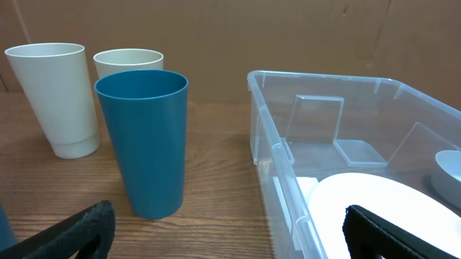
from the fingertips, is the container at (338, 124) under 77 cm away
yes
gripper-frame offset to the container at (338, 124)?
right by 21.1 cm; down by 12.0 cm; forward by 34.6 cm
